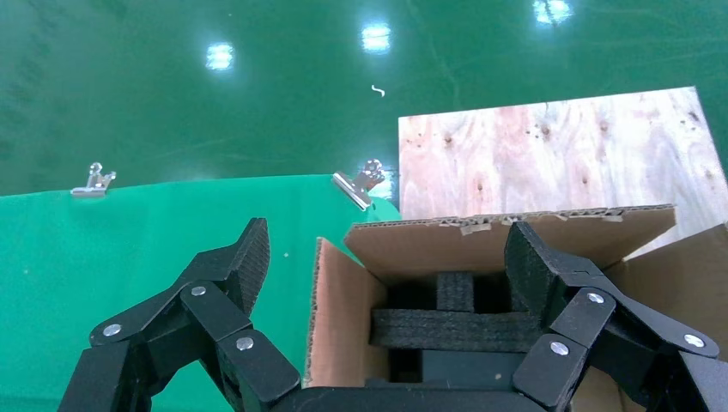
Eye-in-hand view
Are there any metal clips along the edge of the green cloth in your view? Yes, there are metal clips.
depth from camera for the surface at [311, 267]
[millimeters] Number only. 529
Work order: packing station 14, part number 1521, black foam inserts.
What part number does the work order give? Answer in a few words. Part number 1521
What depth does the camera see the carton @ [339, 318] at, in millimeters? Number only. 331
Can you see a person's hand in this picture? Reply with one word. No
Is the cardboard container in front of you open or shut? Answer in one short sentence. The cardboard container is open.
